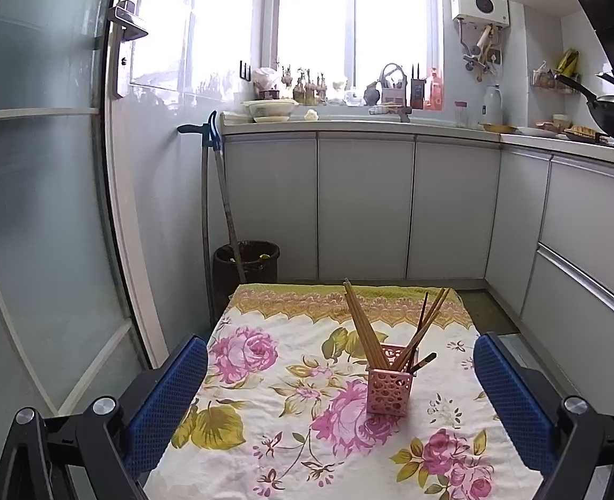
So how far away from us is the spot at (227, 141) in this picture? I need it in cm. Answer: 131.2 centimeters
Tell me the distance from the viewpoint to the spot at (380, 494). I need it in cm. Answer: 34.1 centimeters
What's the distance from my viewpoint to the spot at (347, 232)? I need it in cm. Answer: 140.6 centimeters
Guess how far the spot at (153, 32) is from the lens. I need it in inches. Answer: 26.1 inches
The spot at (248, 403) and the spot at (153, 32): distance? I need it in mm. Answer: 904 millimeters
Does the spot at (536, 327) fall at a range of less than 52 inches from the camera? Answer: Yes
